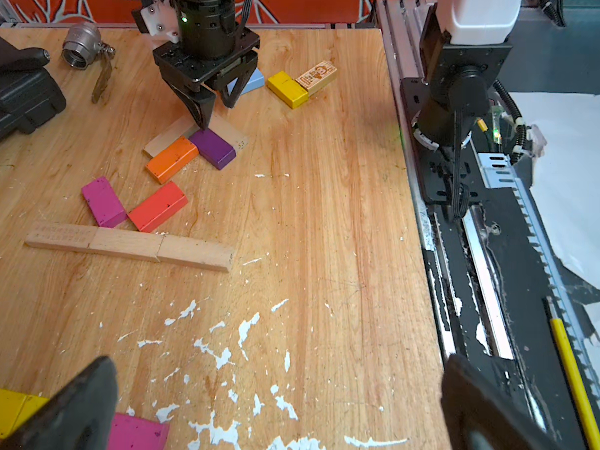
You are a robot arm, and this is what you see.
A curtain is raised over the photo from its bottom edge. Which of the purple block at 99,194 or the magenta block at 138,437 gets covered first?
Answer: the magenta block
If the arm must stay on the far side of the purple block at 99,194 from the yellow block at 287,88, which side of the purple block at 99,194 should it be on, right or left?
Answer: left
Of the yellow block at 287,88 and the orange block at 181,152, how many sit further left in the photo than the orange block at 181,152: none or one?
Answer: none
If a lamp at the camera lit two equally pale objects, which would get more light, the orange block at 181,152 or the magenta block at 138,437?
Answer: the magenta block
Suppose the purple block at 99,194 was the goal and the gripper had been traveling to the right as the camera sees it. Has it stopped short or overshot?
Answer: overshot
